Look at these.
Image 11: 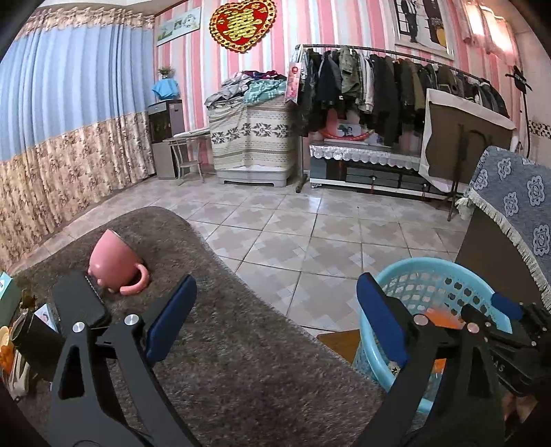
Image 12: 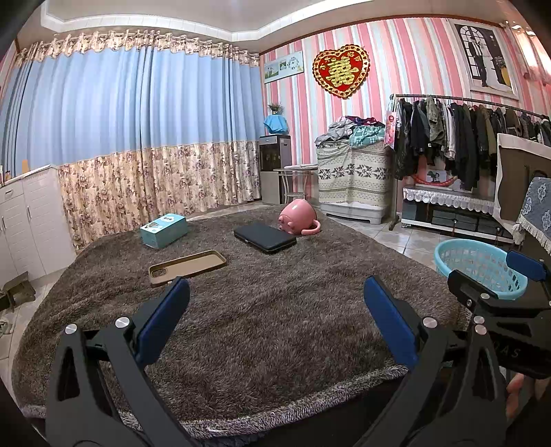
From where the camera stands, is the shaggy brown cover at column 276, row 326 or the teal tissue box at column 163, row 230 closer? The shaggy brown cover, I think.
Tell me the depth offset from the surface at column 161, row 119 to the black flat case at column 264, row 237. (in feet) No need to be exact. Approximately -5 ft.
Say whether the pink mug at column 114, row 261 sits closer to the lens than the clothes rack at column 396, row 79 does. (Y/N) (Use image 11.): Y
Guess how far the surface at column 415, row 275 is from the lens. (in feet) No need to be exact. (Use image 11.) Looks like 1 ft.
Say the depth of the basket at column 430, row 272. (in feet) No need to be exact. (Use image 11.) Depth: 1 ft.
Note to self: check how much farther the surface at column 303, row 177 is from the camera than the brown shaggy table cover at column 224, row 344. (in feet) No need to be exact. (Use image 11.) The gap is 6 ft.
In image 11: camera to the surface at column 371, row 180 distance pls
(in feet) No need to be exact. Close to 6 ft.
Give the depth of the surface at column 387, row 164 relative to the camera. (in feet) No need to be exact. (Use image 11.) I'd say 5 ft.
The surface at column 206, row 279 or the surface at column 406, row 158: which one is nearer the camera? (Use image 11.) The surface at column 206, row 279, it seems.
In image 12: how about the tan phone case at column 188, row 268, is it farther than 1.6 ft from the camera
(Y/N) N
